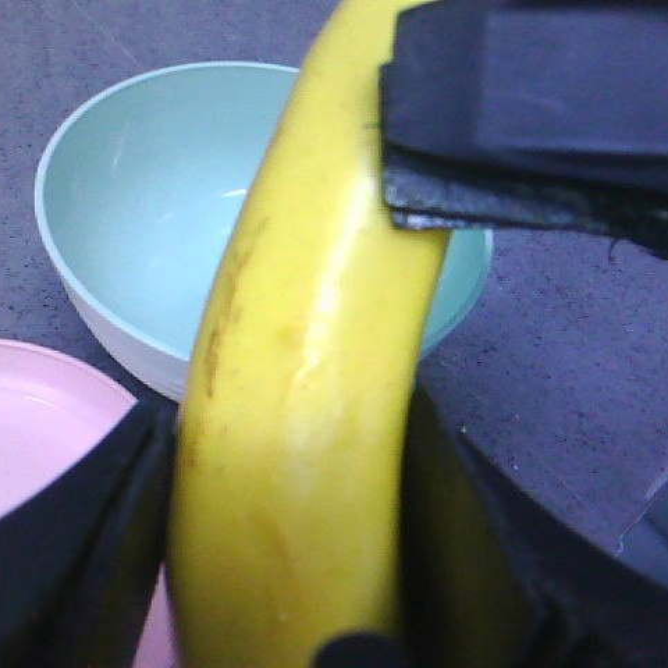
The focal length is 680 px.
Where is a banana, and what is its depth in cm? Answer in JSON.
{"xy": [281, 560], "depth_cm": 10.0}
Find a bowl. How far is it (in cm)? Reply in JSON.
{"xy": [146, 173], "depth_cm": 36.3}
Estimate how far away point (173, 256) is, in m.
0.374
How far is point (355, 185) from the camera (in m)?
0.108
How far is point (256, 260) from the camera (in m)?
0.109
